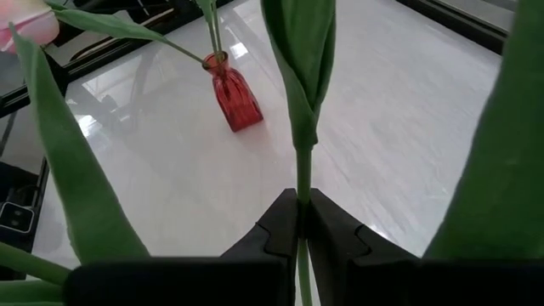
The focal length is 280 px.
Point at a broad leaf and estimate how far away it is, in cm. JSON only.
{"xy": [104, 238], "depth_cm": 7.3}
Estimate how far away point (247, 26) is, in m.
0.611
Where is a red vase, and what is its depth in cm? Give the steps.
Pixel: (236, 100)
Edge pixels: (215, 97), (245, 83)
Span in pixels = √((245 - 215)² + (97 - 83)²) = 33 px
True span ≈ 4.8 cm
Depth = focal length · true span / span in pixels = 280 · 4.8 / 33 = 40.7 cm
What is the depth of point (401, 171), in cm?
32.0
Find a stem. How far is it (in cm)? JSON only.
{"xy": [304, 152], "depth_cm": 9.8}
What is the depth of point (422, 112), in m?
0.357
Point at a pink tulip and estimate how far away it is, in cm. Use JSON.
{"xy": [31, 17], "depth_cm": 19.0}
